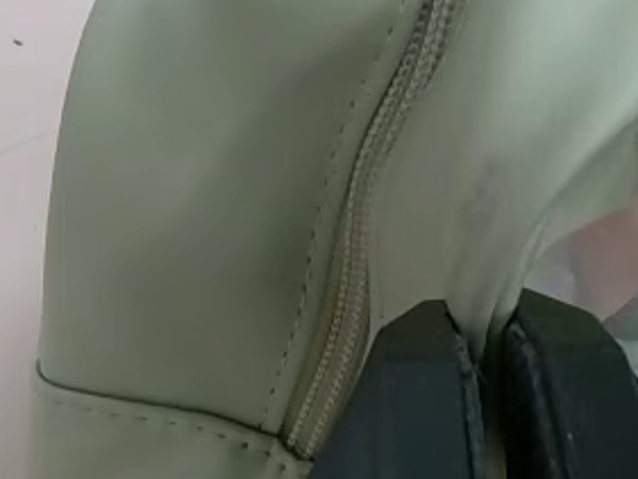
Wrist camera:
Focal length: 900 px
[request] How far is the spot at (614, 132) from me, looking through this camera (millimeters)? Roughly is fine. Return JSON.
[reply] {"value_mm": 98}
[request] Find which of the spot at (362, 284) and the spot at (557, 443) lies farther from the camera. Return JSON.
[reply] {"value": "spot at (362, 284)"}
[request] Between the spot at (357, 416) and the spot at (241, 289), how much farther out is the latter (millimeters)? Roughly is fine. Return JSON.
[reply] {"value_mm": 59}
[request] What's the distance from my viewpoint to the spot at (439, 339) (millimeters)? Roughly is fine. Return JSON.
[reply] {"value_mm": 85}
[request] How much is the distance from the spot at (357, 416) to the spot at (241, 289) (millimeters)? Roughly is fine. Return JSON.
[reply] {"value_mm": 61}
